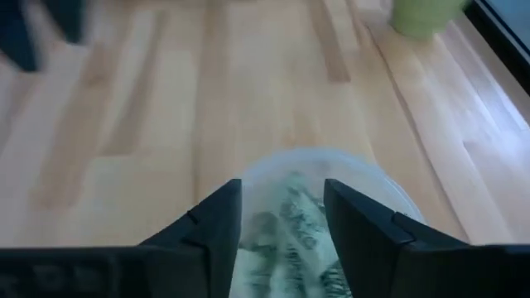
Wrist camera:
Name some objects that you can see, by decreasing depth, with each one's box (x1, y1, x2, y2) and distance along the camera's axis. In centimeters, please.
- green cup: [390, 0, 468, 39], 30.8 cm
- clear plastic bowl: [242, 147, 424, 234], 14.9 cm
- green patterned cloth: [231, 173, 352, 298], 13.6 cm

